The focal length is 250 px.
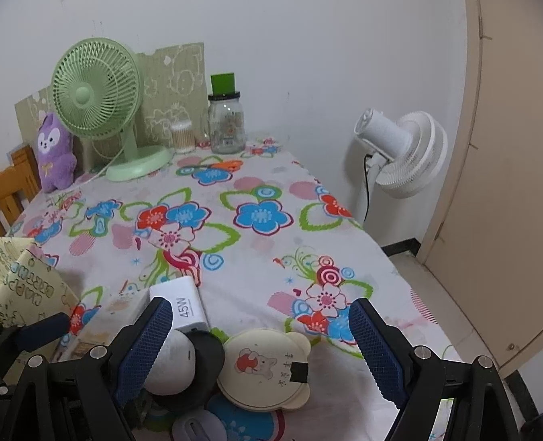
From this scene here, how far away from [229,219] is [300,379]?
233mm

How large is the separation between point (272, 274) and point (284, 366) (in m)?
0.107

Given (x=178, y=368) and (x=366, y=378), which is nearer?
(x=178, y=368)

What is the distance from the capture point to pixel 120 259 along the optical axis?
0.891ft

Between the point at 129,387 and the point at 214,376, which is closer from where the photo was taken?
the point at 129,387

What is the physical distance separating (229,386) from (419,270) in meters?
1.353

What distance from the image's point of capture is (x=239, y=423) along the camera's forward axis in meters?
0.134

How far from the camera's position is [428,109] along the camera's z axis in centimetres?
77.9

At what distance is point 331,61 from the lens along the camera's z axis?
23.95 inches

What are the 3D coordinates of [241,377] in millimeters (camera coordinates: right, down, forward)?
(-22, 118, 159)

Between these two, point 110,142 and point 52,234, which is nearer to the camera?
point 52,234

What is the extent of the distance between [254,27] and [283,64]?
0.136 metres

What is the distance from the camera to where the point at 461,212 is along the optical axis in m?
0.907

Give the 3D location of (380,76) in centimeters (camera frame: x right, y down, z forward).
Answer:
(36.6, -48.3, 66.4)

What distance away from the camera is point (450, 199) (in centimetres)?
96.2

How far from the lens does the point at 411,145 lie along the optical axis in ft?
1.946

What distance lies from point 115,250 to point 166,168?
10.42 inches

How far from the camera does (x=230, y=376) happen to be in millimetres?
159

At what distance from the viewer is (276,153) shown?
0.541 meters

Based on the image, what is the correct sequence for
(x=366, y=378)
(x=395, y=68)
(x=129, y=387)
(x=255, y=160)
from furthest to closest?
(x=395, y=68), (x=255, y=160), (x=366, y=378), (x=129, y=387)

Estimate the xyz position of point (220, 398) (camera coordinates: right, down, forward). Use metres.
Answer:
(-0.038, 0.135, 0.149)

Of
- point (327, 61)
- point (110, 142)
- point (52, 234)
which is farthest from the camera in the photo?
point (327, 61)

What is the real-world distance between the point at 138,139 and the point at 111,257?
44.1 cm
